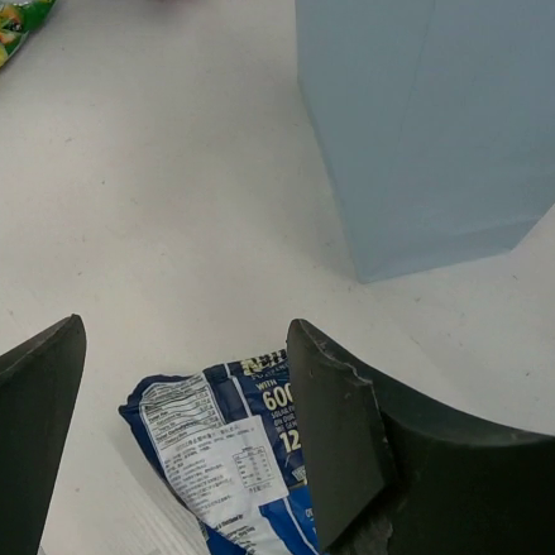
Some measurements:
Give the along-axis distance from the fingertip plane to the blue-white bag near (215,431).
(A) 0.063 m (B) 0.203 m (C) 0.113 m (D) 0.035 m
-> D
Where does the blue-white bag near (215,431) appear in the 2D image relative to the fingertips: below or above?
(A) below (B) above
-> A
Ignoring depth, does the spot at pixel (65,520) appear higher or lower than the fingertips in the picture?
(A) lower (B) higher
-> A
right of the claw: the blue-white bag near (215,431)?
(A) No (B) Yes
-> B
